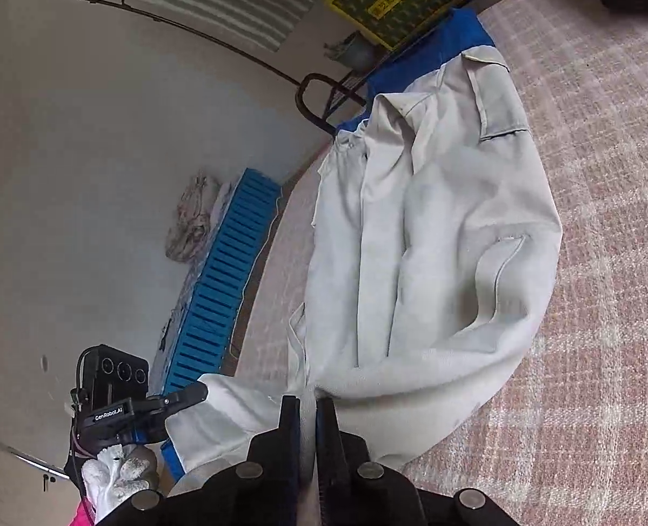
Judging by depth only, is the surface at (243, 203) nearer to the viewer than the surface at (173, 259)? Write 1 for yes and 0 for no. 1
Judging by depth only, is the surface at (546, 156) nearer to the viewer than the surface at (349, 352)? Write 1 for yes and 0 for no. 1
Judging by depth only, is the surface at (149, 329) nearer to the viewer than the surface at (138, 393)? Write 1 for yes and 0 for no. 0
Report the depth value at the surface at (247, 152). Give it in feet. Approximately 7.0 feet.
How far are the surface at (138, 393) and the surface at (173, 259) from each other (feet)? Close to 8.2 feet.
